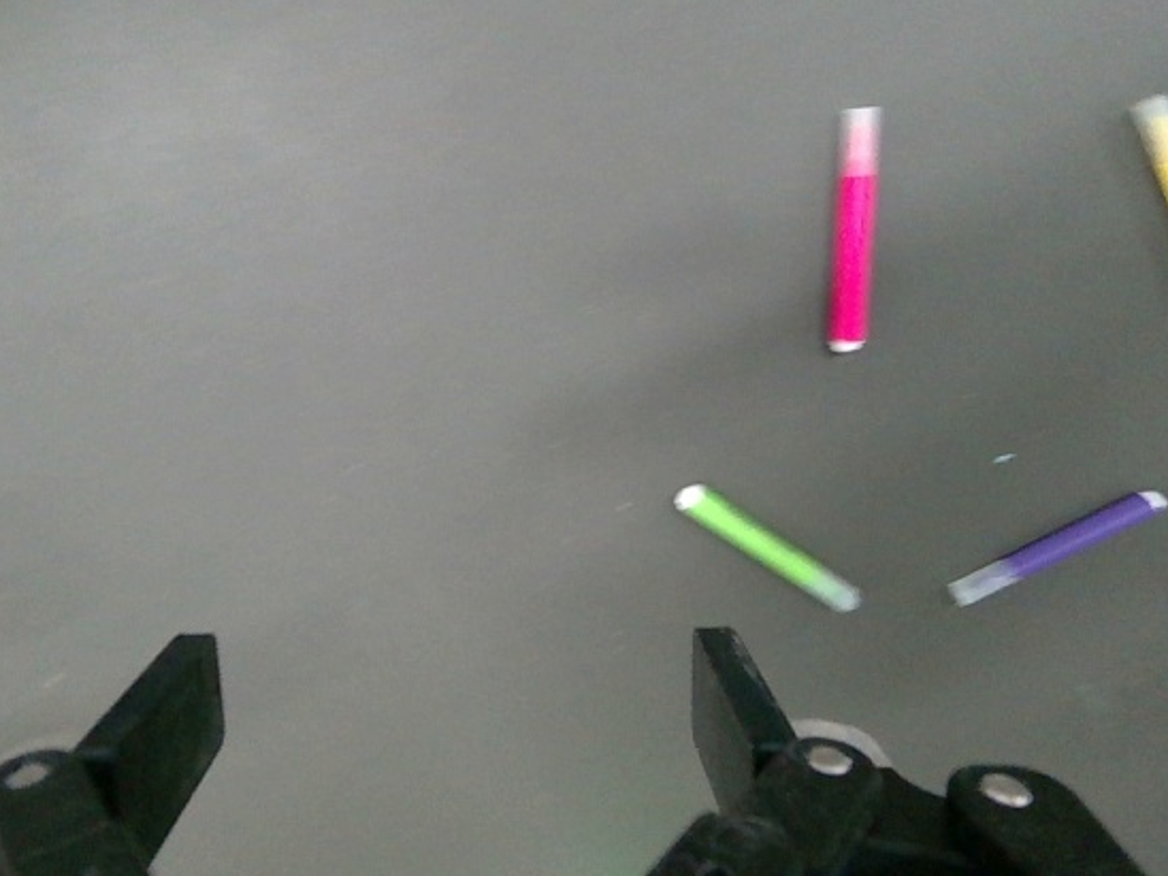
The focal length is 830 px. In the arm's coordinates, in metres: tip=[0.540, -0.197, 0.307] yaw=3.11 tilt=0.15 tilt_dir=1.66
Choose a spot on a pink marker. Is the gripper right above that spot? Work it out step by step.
Pink marker: pixel (849, 322)
Going straight down, the gripper lands at: (483, 356)
Offset right in the picture: about 0.205 m
Offset up in the picture: about 0.016 m
Picture right, in the arm's axes = (cos(yaw), sin(yaw)) = (cos(3.11), sin(3.11)) = (-1.000, 0.032)
Picture up, in the arm's axes = (-sin(yaw), cos(yaw)) = (-0.032, -1.000)
Move = offset right * picture right + offset up * picture up = 0.205 * (-1.000, 0.032) + 0.016 * (-0.032, -1.000) = (-0.206, -0.009) m
Goal = tip + move = (0.540, -0.197) + (-0.206, -0.009) = (0.334, -0.206) m
Distance to move = sqrt((-0.206)^2 + (-0.009)^2) = 0.206 m
Lined up (within 0.02 m)? 0.206 >= 0.02, so no
